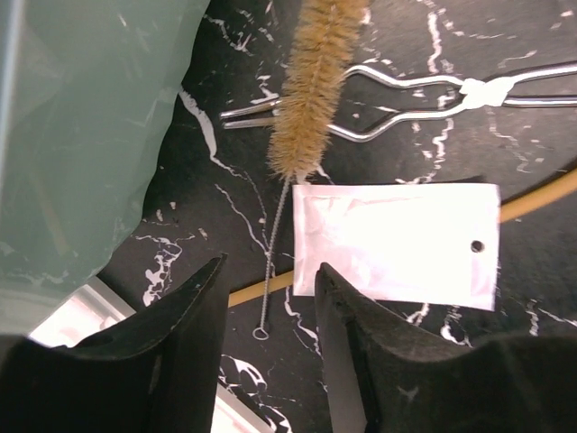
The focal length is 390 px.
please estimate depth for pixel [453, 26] 16.8 cm
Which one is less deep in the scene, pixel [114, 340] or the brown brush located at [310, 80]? Pixel [114, 340]
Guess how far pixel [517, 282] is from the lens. 20.2 cm
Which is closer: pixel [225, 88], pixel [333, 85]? Pixel [333, 85]
